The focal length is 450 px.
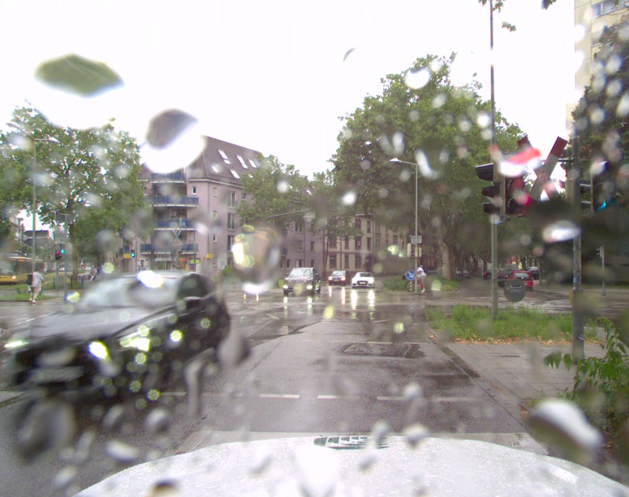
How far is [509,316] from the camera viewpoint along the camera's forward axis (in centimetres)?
1106

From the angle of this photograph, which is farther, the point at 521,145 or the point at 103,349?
the point at 521,145

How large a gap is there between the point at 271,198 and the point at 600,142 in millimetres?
49170

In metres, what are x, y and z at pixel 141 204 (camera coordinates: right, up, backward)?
(-14.43, 3.58, -39.34)

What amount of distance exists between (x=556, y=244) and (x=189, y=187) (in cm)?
4004

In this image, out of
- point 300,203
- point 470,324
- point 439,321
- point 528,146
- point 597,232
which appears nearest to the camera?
point 528,146

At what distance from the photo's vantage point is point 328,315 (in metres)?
13.3

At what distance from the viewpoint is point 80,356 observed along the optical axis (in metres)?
5.64

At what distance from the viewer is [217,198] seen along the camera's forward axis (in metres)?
56.1

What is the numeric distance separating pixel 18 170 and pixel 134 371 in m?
33.0

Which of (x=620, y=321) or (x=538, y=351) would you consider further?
(x=538, y=351)

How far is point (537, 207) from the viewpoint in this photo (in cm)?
682

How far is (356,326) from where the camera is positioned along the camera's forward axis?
37.2 feet

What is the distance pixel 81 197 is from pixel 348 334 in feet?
130

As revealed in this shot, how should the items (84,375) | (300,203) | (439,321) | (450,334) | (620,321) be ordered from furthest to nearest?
(300,203)
(439,321)
(450,334)
(620,321)
(84,375)

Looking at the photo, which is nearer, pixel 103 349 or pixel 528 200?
pixel 103 349

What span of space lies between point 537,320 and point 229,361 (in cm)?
739

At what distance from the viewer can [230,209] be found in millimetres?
57590

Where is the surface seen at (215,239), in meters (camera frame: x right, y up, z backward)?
(-11.77, 0.96, -55.80)

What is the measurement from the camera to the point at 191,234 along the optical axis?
54680mm

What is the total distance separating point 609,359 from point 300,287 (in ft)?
67.2

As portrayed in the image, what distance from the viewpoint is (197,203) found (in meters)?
54.7

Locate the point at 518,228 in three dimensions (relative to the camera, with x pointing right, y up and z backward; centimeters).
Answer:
(326, 32, -705)
